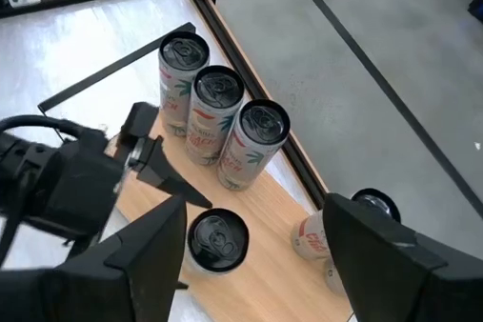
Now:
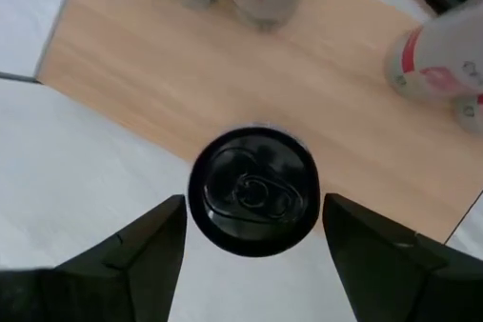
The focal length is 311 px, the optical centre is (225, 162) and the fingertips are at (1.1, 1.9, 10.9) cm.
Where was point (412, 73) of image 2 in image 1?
[302, 237]
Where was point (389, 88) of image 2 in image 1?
[291, 247]
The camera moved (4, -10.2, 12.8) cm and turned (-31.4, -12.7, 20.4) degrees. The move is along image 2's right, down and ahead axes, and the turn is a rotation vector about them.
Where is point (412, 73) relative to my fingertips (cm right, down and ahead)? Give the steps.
Match in image 1: (302, 237)
Lens distortion: small
With the camera's turn undone = (302, 237) rotated by (31.4, 12.7, -20.4) degrees = (379, 13)
Parallax in y = 13 - 73 = -60 px
Pixels from centre = 13 - 162 = -149 px
Depth = (focal length × move down - pixels from centre × move ahead) / parallax = (311 × (-10.2) - (-149) × 12.8) / (-60) = (-3172.2 - (-1907.2)) / (-60) = -1265 / (-60) = 21.1 cm
Right of the camera ≈ 12.9 cm
Down from the camera ≈ -6.1 cm
Offset = (right, down, depth) - fingertips = (12.9, -6.1, 21.1) - (1.1, 1.9, 10.9) = (11.8, -8.0, 10.2) cm
Is that point where the fingertips would close? no
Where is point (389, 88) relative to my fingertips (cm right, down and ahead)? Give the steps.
Match in image 1: (291, 247)
Lens distortion: small
With the camera's turn undone = (291, 247) rotated by (31.4, 12.7, -20.4) degrees = (367, 29)
Parallax in y = 29 - 88 = -59 px
Pixels from centre = 29 - 162 = -133 px
Depth = (focal length × move down - pixels from centre × move ahead) / parallax = (311 × (-10.2) - (-133) × 12.8) / (-59) = (-3172.2 - (-1702.4)) / (-59) = -1469.8 / (-59) = 24.9 cm
Right of the camera = (x - centre x) × depth / focal length = (389 - 225) × 24.9 / 311 = 13.1 cm
Down from the camera = (y - centre y) × depth / focal length = (88 - 162) × 24.9 / 311 = -5.9 cm
Offset = (right, down, depth) - fingertips = (13.1, -5.9, 24.9) - (1.1, 1.9, 10.9) = (12.0, -7.8, 14.0) cm
Is that point where the fingertips would close? no
